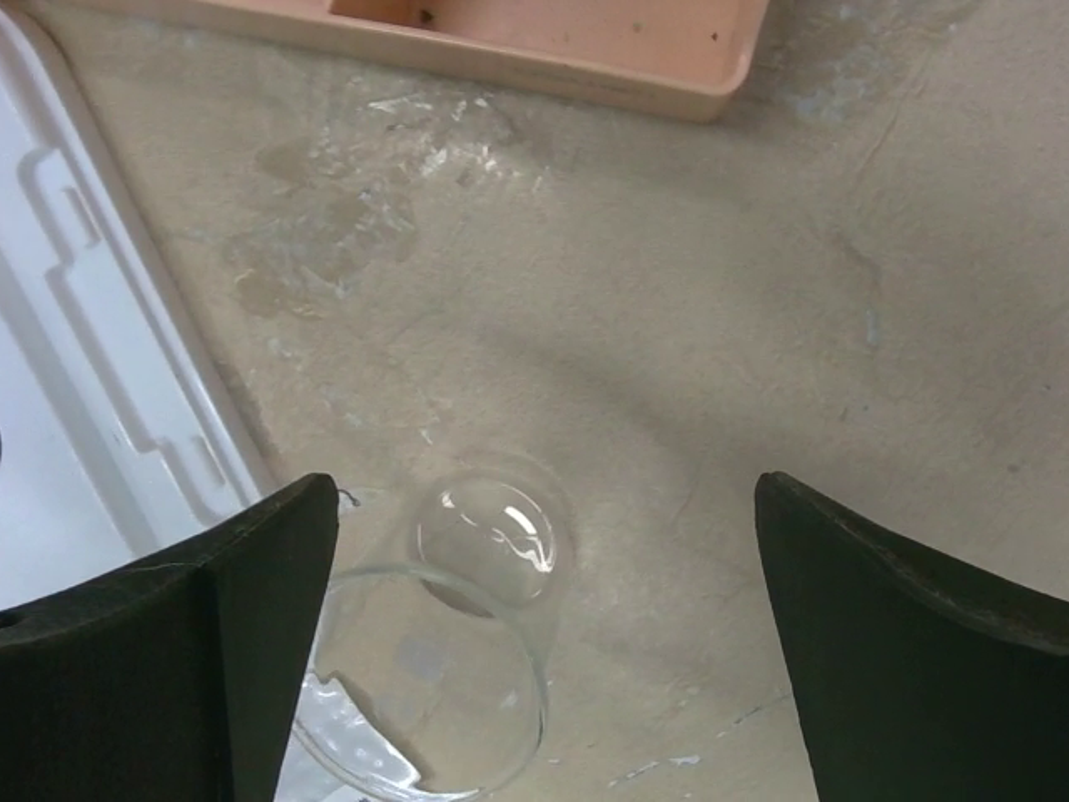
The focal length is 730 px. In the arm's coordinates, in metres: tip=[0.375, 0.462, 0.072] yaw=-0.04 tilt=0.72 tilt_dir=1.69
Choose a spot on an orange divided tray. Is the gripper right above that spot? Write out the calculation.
Orange divided tray: pixel (635, 74)
Where the gripper would land: (572, 432)
Gap right in the image ≈ 0.016 m
Gap up in the image ≈ 0.081 m
Image right, in the arm's axes = (cos(yaw), sin(yaw)) = (cos(-0.04), sin(-0.04)) = (0.999, -0.040)
Image up, in the arm's axes = (-sin(yaw), cos(yaw)) = (0.040, 0.999)
Move = gap right × image right + gap up × image up = 0.016 × (0.999, -0.040) + 0.081 × (0.040, 0.999) = (0.019, 0.080) m
Goal = tip + move = (0.375, 0.462) + (0.019, 0.080) = (0.394, 0.542) m
Length of the move = √(0.019² + 0.080²) = 0.082 m
Lined up (within 0.02 m)? 0.082 ≥ 0.02, so no
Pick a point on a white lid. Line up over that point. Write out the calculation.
White lid: pixel (0, 284)
Where the gripper would land: (572, 432)
Gap right in the image ≈ -0.157 m
Gap up in the image ≈ 0.040 m
Image right, in the arm's axes = (cos(yaw), sin(yaw)) = (cos(-0.04), sin(-0.04)) = (0.999, -0.040)
Image up, in the arm's axes = (-sin(yaw), cos(yaw)) = (0.040, 0.999)
Move = gap right × image right + gap up × image up = -0.157 × (0.999, -0.040) + 0.040 × (0.040, 0.999) = (-0.155, 0.046) m
Goal = tip + move = (0.375, 0.462) + (-0.155, 0.046) = (0.220, 0.508) m
Length of the move = √((-0.155)² + 0.046²) = 0.162 m
Lined up already (within 0.02 m)? 0.162 ≥ 0.02, so no
